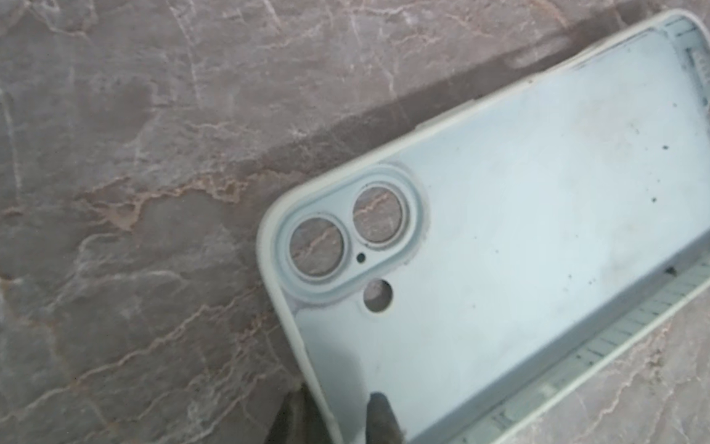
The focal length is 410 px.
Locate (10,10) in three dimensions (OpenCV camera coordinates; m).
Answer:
(-0.076, -0.043, 0.083)

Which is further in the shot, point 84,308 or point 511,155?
point 511,155

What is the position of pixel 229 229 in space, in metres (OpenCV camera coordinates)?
(-0.030, 0.001, 0.098)

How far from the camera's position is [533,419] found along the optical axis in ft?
0.389

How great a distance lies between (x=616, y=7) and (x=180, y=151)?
13.8 centimetres

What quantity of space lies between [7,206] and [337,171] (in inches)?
2.87

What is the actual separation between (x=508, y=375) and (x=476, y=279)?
2.6 centimetres

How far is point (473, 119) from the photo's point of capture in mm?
115

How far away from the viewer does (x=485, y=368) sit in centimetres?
11.8

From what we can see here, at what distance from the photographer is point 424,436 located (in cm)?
11.3

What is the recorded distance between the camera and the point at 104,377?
92mm

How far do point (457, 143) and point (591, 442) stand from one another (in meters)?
0.090

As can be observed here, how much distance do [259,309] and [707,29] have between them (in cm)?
16.6

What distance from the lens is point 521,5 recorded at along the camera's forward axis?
0.392 ft

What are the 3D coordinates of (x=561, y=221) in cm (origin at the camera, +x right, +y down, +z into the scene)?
(6.0, -0.1, 12.3)

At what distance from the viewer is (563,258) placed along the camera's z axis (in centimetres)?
12.4

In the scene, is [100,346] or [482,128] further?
[482,128]

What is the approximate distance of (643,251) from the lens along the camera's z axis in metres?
0.133

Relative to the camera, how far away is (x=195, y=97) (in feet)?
0.310

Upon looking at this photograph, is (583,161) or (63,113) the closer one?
(63,113)

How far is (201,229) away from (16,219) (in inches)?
1.50
